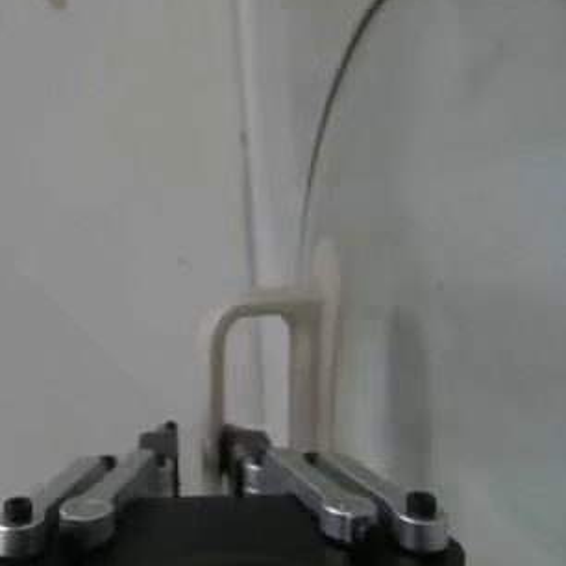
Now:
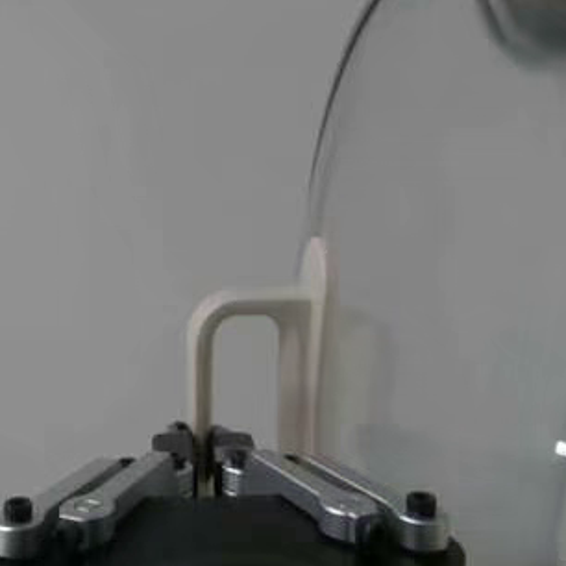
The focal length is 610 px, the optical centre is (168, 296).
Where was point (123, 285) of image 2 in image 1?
out of view
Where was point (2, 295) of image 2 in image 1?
out of view
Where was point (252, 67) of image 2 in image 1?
out of view
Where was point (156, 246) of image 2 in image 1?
out of view
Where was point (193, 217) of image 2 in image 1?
out of view
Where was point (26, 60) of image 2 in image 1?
out of view
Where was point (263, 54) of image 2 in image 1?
out of view
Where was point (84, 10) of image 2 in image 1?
out of view
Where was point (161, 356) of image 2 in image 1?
out of view
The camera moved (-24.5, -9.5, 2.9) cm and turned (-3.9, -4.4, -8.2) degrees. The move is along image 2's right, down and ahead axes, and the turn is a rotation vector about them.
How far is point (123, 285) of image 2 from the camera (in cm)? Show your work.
Match in image 1: out of view, so can't triangulate
Estimated depth ≈ 55.8 cm
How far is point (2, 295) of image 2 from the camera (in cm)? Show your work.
Match in image 1: out of view, so can't triangulate
Estimated depth ≈ 56.5 cm
